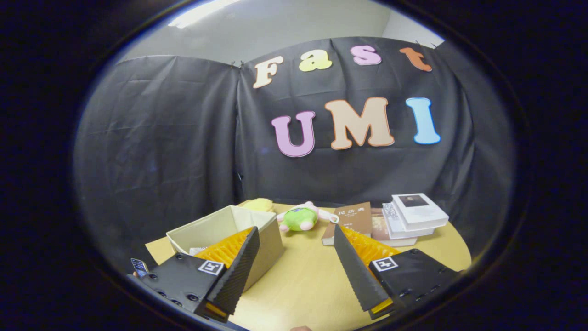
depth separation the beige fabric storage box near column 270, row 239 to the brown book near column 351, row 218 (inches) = 6.2
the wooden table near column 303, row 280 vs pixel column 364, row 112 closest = wooden table near column 303, row 280
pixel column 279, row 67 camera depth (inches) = 39.5
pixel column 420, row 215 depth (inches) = 13.9
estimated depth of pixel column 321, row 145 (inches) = 36.7
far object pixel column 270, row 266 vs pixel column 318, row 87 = pixel column 318, row 87
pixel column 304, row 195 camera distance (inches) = 39.7
